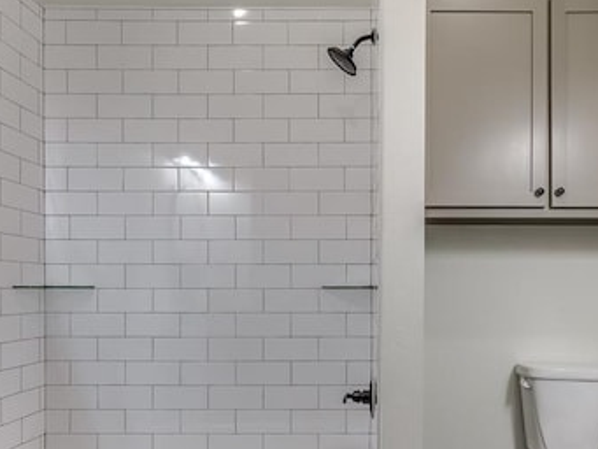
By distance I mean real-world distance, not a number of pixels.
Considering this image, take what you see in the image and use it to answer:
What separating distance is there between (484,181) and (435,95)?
0.39 m

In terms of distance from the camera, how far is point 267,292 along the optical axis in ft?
8.51

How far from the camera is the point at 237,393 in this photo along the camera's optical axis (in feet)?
8.35

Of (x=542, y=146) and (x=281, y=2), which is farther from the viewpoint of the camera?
(x=281, y=2)

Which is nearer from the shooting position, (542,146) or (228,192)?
(542,146)

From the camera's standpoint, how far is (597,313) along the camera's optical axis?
2476 millimetres

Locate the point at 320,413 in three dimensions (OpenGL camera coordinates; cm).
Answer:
(10, -85, -251)

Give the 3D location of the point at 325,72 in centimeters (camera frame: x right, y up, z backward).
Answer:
(13, 66, -266)

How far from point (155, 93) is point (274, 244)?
2.79 ft

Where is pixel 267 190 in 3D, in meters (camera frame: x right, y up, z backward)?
(-0.13, 0.14, -2.64)

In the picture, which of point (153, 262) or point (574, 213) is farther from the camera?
point (153, 262)

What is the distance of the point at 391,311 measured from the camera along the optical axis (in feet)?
5.16

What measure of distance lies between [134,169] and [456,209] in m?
1.43

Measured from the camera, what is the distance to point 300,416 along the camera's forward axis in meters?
2.51

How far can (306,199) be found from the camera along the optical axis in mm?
2620

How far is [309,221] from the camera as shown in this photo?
261 centimetres

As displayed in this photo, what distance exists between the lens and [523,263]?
2.54 m

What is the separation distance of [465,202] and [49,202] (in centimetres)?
182

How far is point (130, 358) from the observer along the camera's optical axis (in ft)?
8.53

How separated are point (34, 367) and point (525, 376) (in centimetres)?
214

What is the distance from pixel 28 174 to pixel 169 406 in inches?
45.6
